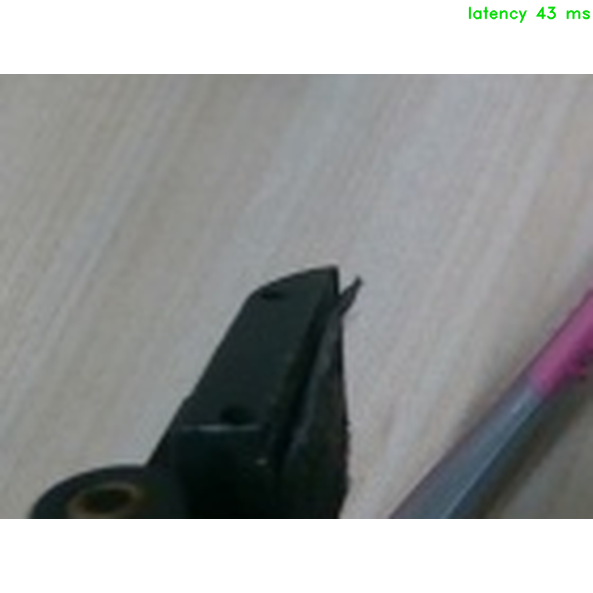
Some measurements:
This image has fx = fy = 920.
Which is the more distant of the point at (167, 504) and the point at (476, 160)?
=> The point at (476, 160) is further away.
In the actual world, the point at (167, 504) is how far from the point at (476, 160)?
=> About 9.3 centimeters, straight-line.
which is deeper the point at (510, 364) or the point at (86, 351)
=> That would be the point at (86, 351).
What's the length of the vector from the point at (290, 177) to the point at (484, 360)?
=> My estimate is 4.5 centimeters.
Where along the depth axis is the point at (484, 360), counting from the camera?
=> About 13.8 centimeters from the camera.
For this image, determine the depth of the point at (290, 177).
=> Somewhere near 15.5 centimeters.
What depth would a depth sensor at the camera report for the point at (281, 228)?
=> It's 15.3 centimeters away.
